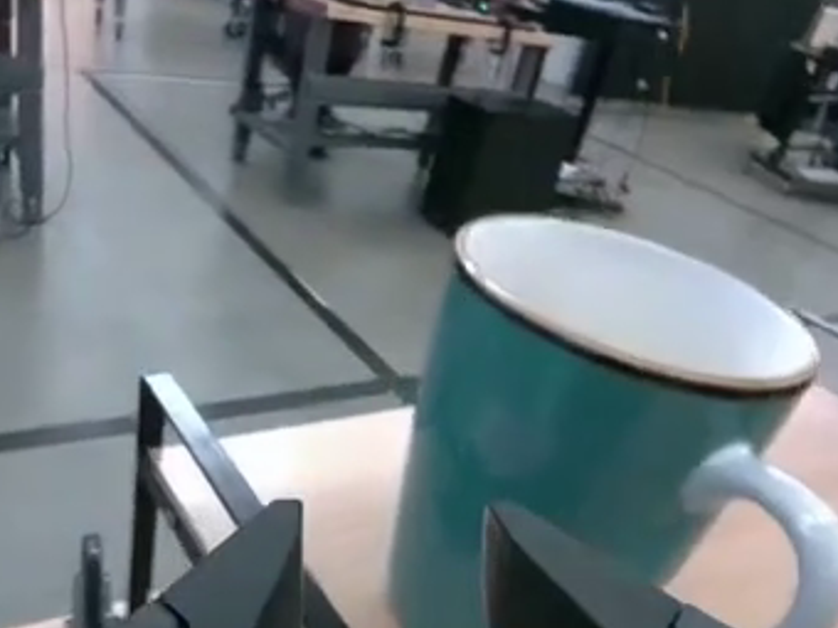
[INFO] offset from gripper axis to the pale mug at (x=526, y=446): right: 4 cm / down: 2 cm
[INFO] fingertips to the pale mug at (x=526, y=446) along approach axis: 8 cm
